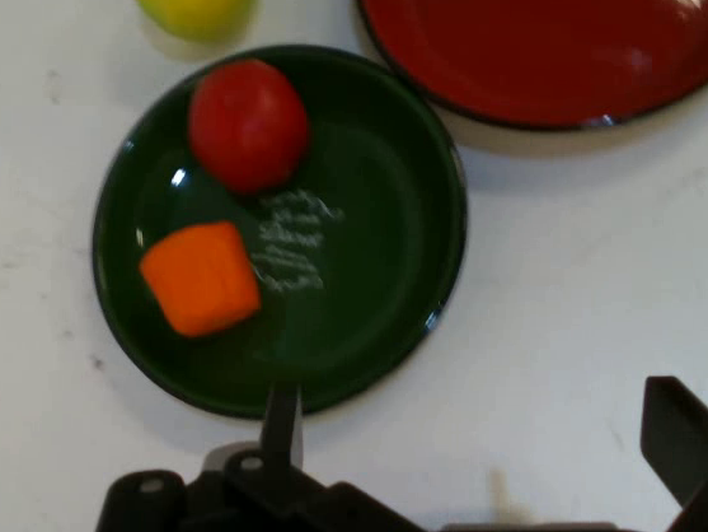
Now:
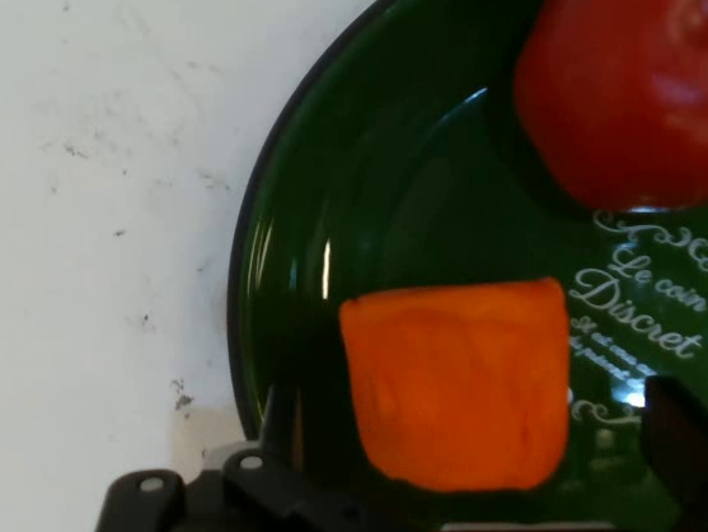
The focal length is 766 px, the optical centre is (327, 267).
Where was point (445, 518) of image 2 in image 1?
[235, 361]
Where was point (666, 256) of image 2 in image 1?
[295, 204]
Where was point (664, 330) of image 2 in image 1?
[304, 236]
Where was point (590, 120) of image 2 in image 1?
[213, 152]
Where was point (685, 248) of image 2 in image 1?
[302, 197]
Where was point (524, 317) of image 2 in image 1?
[206, 235]
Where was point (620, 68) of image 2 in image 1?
[212, 127]
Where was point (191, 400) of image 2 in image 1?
[100, 360]
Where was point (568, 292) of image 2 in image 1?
[258, 235]
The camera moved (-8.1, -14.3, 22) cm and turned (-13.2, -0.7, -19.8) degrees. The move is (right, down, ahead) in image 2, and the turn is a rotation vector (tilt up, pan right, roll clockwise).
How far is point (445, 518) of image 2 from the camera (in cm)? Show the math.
Match in image 1: (235, 361)
Lens distortion: small
With the camera's turn undone = (235, 361) rotated by (13.2, 0.7, 19.8) degrees = (248, 152)
Parallax in y = 152 - 518 = -366 px
Pixels from centre = 152 - 267 = -115 px
Depth = (focal length * move down - pixels from centre * move ahead) / parallax = (766 * (-14.3) - (-115) * 22) / (-366) = (-10953.8 - (-2530)) / (-366) = -8423.8 / (-366) = 23.0 cm
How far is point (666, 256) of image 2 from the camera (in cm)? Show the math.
Match in image 1: (295, 204)
Lens distortion: small
With the camera's turn undone = (295, 204) rotated by (13.2, 0.7, 19.8) degrees = (359, 17)
Parallax in x = 359 - 666 = -307 px
Pixels from centre = 359 - 327 = 32 px
Depth = (focal length * move right - pixels from centre * move ahead) / parallax = (766 * (-8.1) - 32 * 22) / (-307) = (-6204.6 - 704) / (-307) = -6908.6 / (-307) = 22.5 cm
